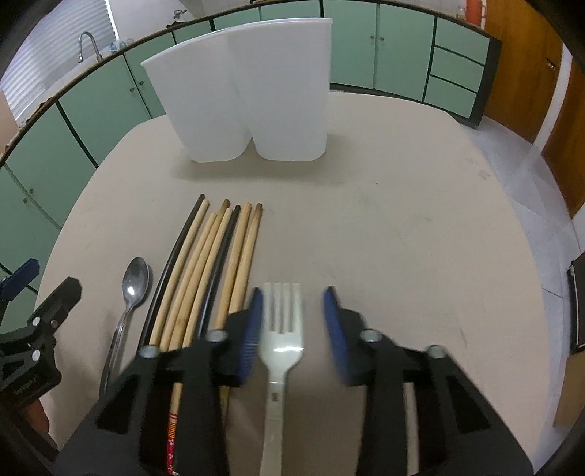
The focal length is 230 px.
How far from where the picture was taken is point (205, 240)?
157 millimetres

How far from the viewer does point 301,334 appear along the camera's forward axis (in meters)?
0.11

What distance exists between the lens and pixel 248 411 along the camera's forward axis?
0.10 meters

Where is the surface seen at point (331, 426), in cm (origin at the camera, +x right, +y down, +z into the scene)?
(2.0, 10.0, 8.7)

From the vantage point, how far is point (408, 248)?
0.14 meters

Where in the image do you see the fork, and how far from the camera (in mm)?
[282, 330], 113 mm

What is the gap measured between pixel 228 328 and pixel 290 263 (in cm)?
6.4

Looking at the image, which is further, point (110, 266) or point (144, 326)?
point (110, 266)

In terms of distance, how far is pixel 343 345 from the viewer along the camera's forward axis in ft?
0.26

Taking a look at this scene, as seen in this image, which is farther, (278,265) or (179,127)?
(179,127)

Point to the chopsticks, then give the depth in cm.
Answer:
(219, 264), 14.4 cm

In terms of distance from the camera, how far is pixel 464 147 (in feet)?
0.64

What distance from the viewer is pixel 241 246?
152 mm

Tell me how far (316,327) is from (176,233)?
0.13 m

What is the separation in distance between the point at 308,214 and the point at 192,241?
9.0 centimetres

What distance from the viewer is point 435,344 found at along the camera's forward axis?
0.10 metres

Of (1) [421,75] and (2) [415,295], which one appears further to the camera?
(1) [421,75]

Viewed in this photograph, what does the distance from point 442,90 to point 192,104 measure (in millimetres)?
1655

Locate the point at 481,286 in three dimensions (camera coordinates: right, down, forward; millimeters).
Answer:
(134, 34, 115)
